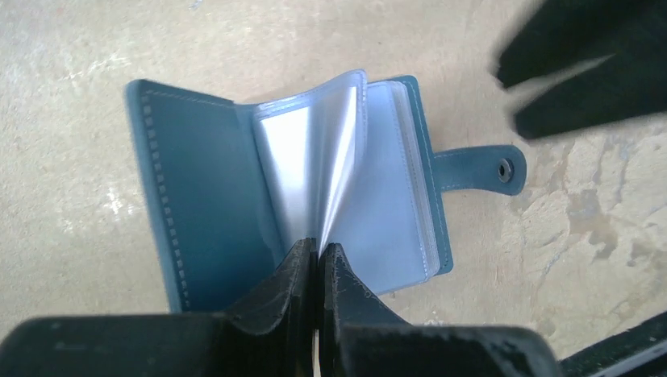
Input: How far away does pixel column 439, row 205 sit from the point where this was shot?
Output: 0.166 m
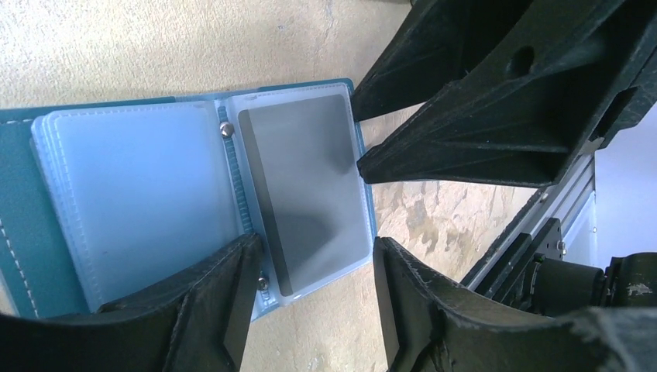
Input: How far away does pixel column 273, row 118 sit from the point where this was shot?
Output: 0.144 m
